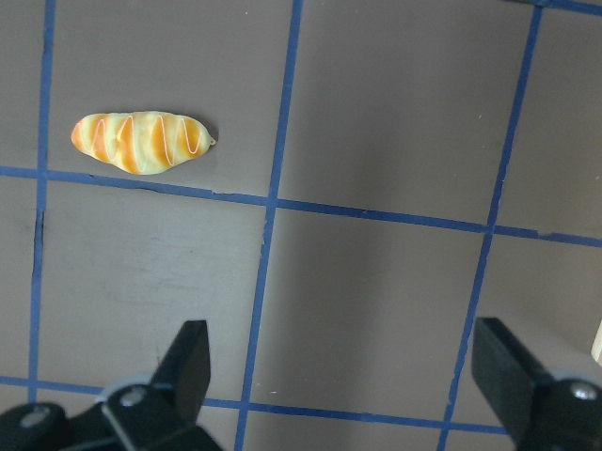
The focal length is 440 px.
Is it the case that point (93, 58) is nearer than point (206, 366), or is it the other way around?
point (206, 366)

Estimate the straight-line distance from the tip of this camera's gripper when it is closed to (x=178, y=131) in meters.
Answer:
0.321

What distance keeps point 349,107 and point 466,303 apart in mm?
254

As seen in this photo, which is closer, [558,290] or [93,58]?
[93,58]

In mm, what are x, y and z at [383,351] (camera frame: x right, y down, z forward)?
(85, 147, 504)

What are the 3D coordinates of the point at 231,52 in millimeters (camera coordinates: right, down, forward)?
(-77, -173, 442)

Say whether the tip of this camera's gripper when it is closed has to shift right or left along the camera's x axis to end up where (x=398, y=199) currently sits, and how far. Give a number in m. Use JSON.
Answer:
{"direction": "right", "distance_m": 0.085}

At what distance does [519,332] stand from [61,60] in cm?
57.2

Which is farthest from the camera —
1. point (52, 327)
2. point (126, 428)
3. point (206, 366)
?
point (52, 327)

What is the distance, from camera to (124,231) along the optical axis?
0.470 metres

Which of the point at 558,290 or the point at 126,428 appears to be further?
the point at 558,290

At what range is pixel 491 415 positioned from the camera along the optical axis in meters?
0.524

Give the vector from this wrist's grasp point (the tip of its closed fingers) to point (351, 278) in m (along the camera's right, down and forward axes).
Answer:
(0.036, 0.022, 0.328)

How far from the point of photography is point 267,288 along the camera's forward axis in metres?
0.486

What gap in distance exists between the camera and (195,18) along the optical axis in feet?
1.427

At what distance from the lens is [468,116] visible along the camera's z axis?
0.460 meters

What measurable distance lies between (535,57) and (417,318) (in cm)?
30.4

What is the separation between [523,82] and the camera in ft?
1.496

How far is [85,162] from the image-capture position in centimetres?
45.6

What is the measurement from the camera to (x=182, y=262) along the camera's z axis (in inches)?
18.83

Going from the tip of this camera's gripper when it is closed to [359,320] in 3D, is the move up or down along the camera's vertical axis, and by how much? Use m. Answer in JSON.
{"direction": "down", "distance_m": 0.071}

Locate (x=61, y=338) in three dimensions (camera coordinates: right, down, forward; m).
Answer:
(-0.276, 0.128, 0.489)

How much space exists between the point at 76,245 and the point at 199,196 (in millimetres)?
143

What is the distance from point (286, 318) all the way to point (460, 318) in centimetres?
19.7

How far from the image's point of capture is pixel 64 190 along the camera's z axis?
46.0 cm

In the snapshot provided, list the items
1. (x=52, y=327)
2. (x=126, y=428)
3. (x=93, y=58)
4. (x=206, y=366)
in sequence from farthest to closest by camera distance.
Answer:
(x=52, y=327), (x=93, y=58), (x=206, y=366), (x=126, y=428)

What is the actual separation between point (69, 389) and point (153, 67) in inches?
14.61
